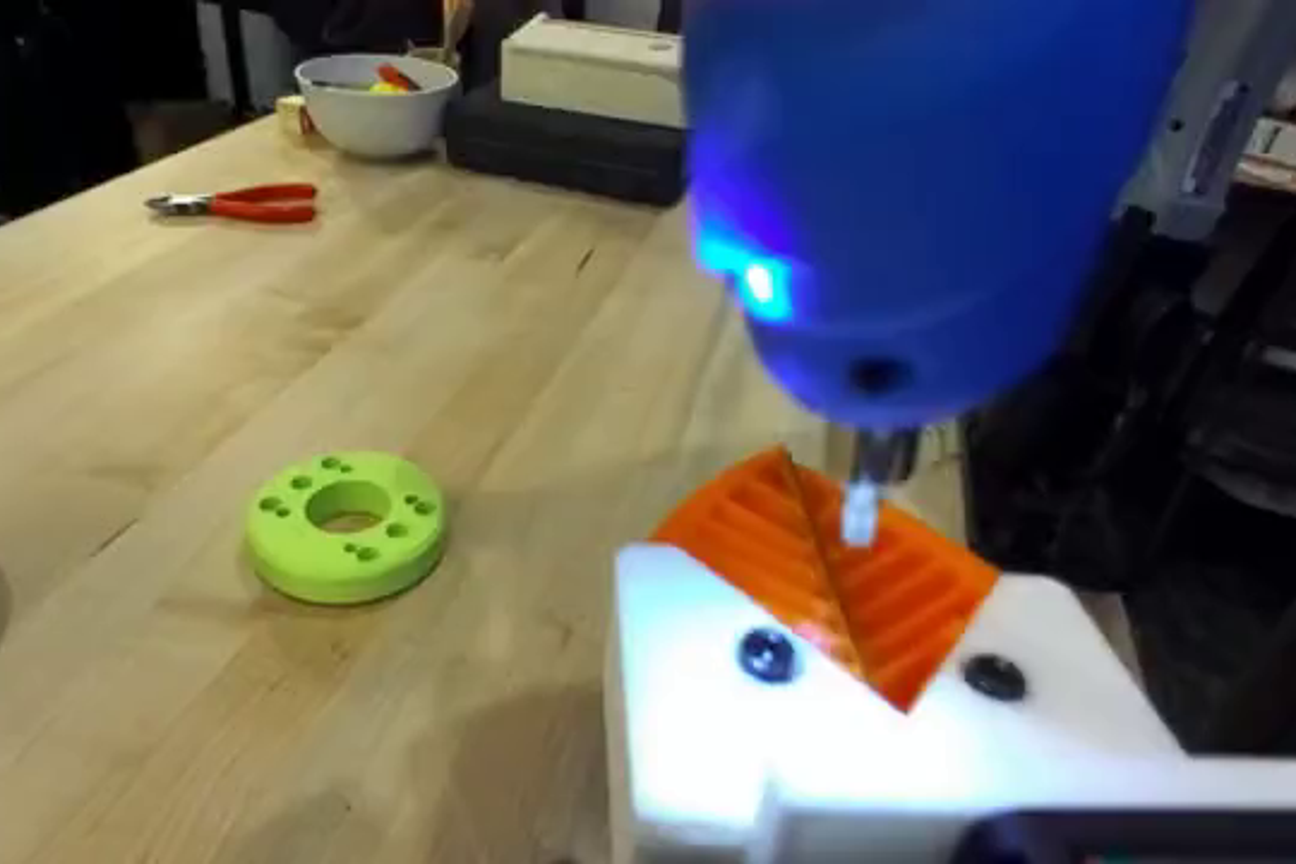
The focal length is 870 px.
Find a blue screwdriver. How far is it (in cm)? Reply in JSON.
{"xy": [930, 205], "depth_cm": 7.2}
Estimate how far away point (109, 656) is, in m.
0.346
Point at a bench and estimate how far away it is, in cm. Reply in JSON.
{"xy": [294, 313], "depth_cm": 58.6}
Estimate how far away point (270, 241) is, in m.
0.679
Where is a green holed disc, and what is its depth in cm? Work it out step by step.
Position in the image: (346, 524)
Edge pixels: (248, 528), (445, 528)
Size in the image = 445 - 248 = 197 px
Actual size ≈ 8.5 cm
Distance from the camera = focal length * actual size / size in the image = 870 * 8.5 / 197 = 37.5 cm
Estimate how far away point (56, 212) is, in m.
0.693
